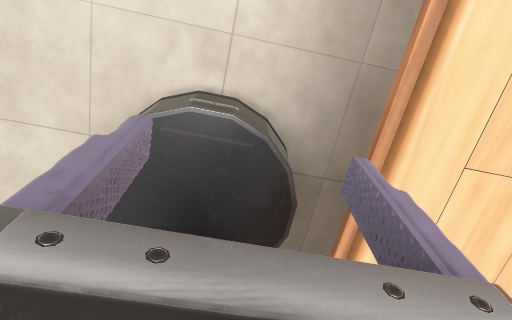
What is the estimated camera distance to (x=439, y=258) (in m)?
0.108

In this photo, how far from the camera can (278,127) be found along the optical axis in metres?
1.140

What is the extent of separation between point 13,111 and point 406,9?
1.295 metres

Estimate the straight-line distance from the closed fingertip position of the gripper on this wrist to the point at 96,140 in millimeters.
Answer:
81

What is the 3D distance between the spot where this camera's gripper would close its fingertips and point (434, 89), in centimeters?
26.6

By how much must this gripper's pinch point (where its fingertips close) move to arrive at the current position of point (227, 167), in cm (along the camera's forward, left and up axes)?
(73.6, 7.7, -2.3)

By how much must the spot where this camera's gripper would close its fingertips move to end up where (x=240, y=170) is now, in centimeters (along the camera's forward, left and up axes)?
(74.0, 4.1, -3.1)

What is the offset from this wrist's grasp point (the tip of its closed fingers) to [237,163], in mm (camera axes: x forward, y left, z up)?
(731, 49, -11)

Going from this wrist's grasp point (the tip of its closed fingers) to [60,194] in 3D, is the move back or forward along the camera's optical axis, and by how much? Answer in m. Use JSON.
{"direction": "back", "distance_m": 0.090}

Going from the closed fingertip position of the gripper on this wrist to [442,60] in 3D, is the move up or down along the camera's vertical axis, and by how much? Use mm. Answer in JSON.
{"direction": "up", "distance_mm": 102}

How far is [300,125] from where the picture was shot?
113.9 cm

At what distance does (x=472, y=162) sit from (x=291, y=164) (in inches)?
32.23

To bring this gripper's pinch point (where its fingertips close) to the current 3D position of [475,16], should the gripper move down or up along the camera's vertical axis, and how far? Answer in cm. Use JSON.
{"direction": "up", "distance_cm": 13.9}

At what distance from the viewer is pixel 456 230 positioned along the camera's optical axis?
426 millimetres

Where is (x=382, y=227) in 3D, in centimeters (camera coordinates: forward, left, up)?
(14.0, -5.4, -2.9)

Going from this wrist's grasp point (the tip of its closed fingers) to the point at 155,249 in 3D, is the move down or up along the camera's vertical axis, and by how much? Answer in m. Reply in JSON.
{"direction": "down", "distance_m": 0.020}

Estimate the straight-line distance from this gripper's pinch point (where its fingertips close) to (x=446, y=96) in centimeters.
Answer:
27.6

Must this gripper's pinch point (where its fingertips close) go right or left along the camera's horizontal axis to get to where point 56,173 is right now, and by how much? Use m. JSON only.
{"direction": "left", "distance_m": 0.061}

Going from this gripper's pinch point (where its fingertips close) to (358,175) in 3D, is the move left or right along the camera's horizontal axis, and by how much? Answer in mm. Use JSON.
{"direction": "right", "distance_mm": 56}

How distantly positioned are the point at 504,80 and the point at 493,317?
370mm
